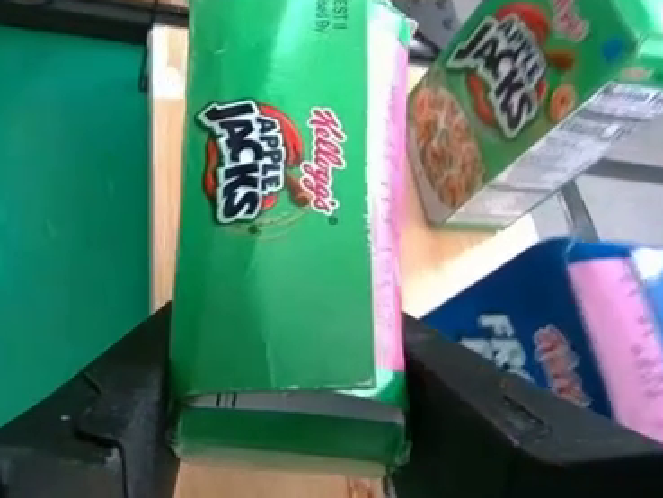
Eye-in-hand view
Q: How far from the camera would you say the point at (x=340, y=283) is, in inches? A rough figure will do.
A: 3
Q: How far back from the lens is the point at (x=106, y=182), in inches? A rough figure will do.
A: 11
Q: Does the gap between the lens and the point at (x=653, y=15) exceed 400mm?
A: Nope.
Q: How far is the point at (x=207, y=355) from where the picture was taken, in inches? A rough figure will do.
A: 3
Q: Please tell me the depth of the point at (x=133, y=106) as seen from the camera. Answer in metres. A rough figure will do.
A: 0.30
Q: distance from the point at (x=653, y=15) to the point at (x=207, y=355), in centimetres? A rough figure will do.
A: 19
